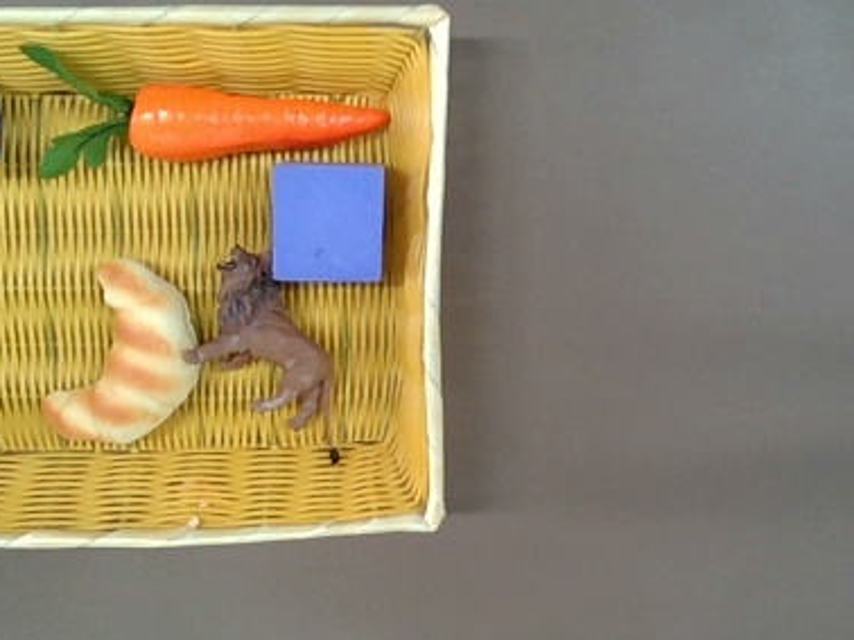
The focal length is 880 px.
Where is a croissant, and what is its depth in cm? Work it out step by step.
Pixel: (145, 381)
Endpoints: (99, 440), (164, 281)
Apparent span = √((164 − 99)² + (440 − 281)²) = 172 px
Real span ≈ 10.4 cm
Distance from the camera = focal length × real span ÷ apparent span = 880 × 10.4 ÷ 172 = 53.2 cm
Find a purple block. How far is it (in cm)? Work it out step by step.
Pixel: (326, 204)
Endpoints: (328, 166), (328, 281)
Apparent span = 281 − 166 = 115 px
Real span ≈ 6.2 cm
Distance from the camera = focal length × real span ÷ apparent span = 880 × 6.2 ÷ 115 = 47.4 cm
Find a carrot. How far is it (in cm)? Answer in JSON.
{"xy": [170, 120], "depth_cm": 48.0}
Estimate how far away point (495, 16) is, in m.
0.515
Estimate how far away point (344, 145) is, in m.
0.521
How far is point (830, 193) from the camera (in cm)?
55.3
